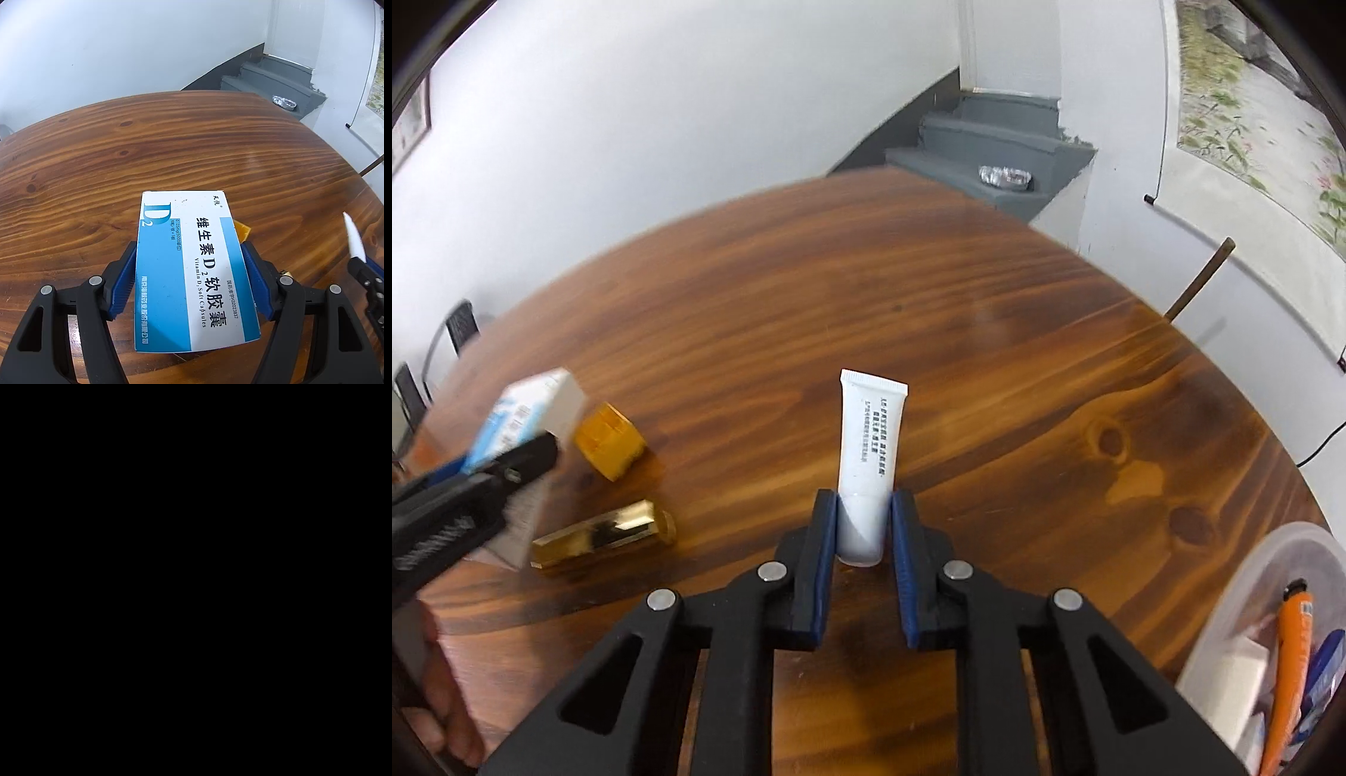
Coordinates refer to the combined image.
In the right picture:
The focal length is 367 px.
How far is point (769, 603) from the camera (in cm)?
6.9
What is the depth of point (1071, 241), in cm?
110.4
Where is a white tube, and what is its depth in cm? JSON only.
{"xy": [867, 460], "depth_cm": 12.1}
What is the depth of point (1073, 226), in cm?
105.6
